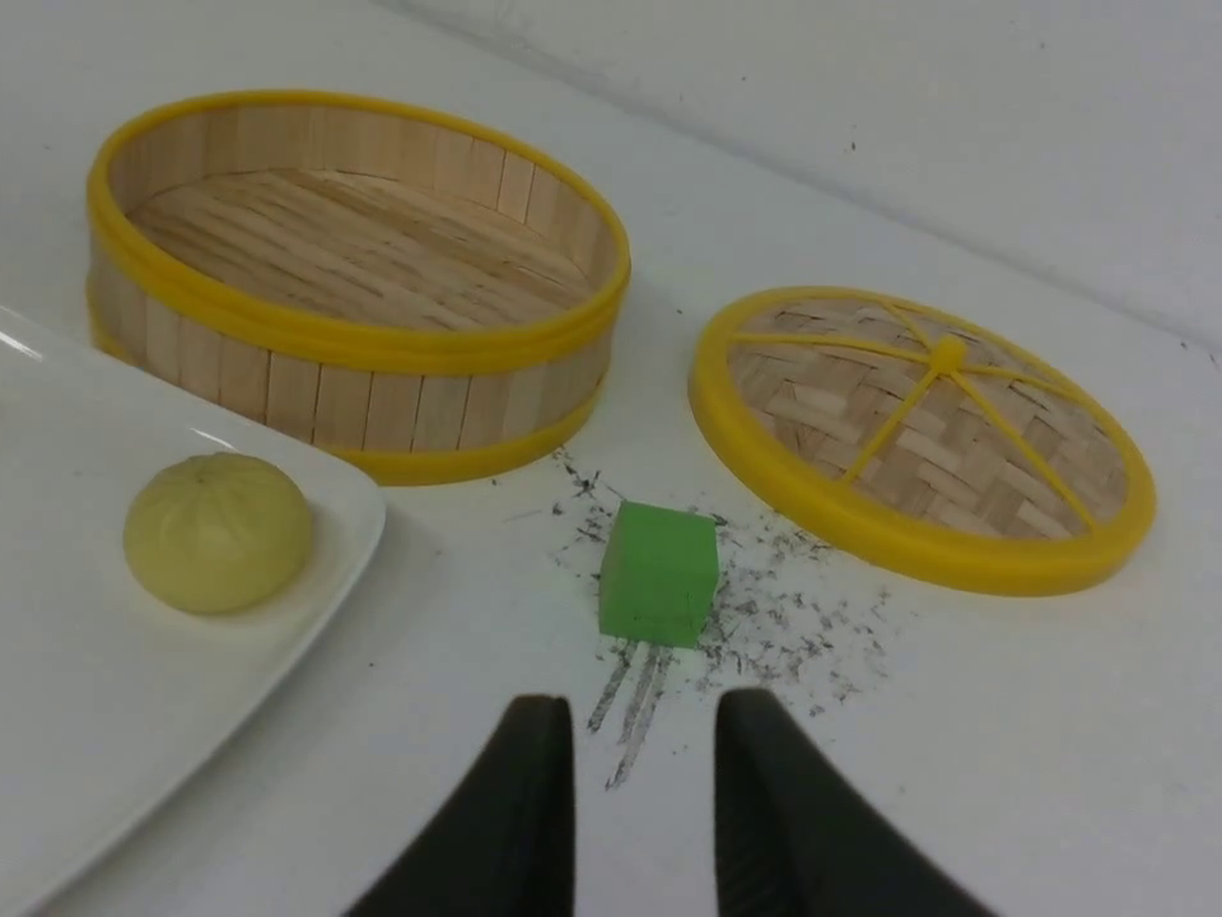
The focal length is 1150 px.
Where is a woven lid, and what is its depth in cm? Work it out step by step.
Pixel: (908, 434)
Opposite edges: (700, 344), (1140, 540)
Size in the image = sqrt((1140 - 700)^2 + (540 - 344)^2) = 482 px
Physical size ≈ 20.9 cm
Distance = focal length * physical size / size in the image = 1150 * 20.9 / 482 = 49.9 cm
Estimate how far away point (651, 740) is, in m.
0.370
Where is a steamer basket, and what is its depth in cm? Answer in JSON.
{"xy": [359, 263], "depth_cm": 51.9}
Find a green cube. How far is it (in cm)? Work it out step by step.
Pixel: (658, 568)
Opposite edges: (646, 640), (672, 509)
Size in the image = sqrt((672 - 646)^2 + (640 - 509)^2) = 134 px
Physical size ≈ 4.7 cm
Distance = focal length * physical size / size in the image = 1150 * 4.7 / 134 = 40.3 cm
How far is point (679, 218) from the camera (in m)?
0.699
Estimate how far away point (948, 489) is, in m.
0.480
